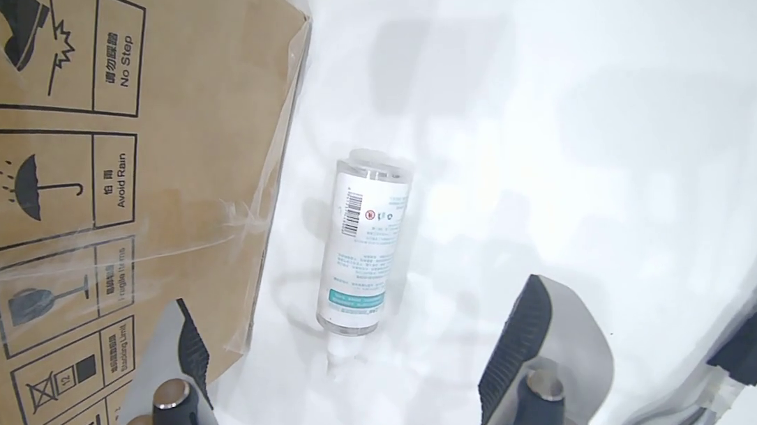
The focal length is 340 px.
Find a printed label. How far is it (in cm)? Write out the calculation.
Position in the image: (363, 242)
Endpoints: (327, 247), (392, 258)
Span in the image = √((392 − 327)² + (258 − 247)²) = 66 px
True span ≈ 3.6 cm
Depth = focal length × true span / span in the image = 340 × 3.6 / 66 = 18.5 cm
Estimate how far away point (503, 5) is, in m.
0.15
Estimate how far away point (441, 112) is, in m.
0.18
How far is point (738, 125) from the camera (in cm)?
14.0
